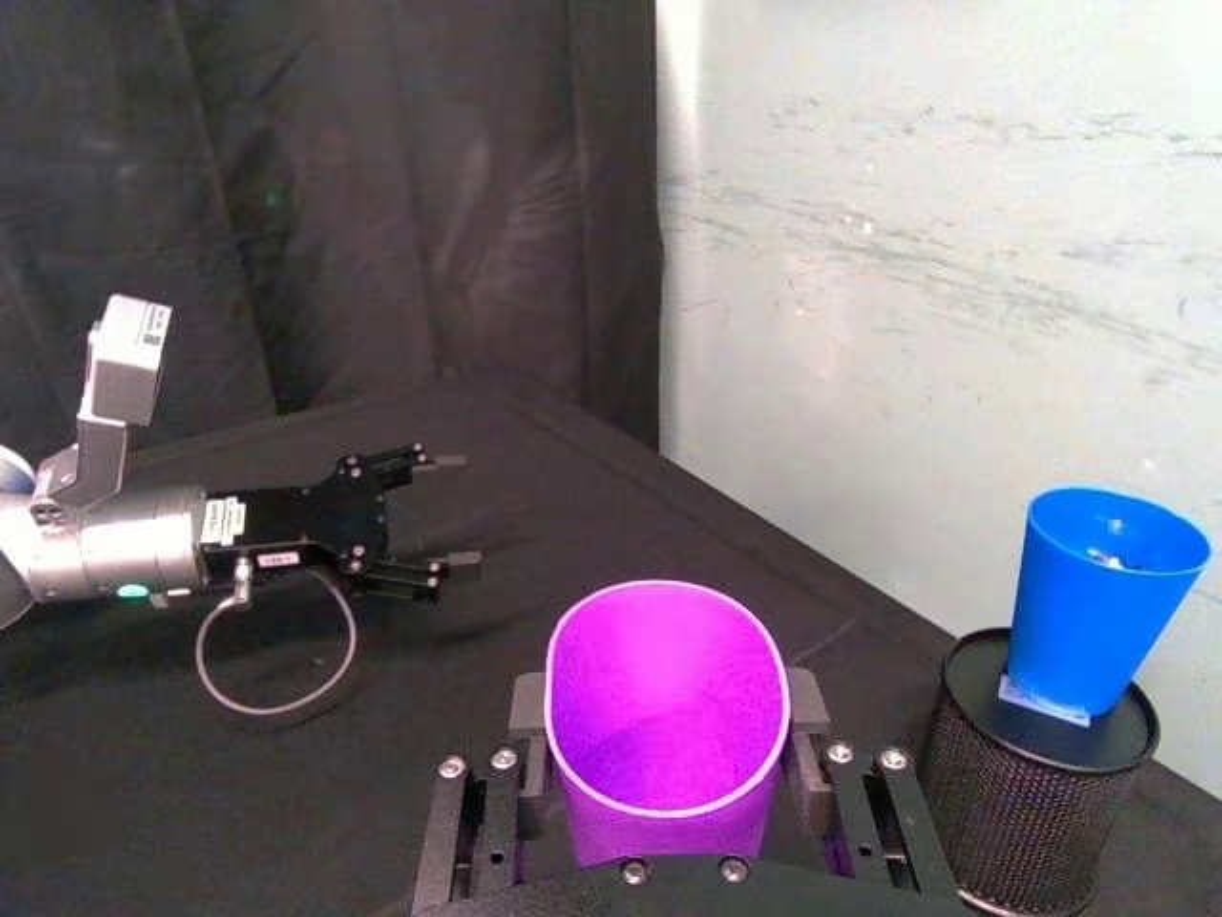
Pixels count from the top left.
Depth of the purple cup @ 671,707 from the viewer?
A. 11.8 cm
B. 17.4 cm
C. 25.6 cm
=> B
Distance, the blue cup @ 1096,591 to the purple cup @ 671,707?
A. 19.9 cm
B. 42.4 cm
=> A
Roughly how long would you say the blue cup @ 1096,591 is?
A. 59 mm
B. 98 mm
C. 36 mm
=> B
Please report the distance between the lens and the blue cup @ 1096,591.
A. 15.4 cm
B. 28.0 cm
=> B
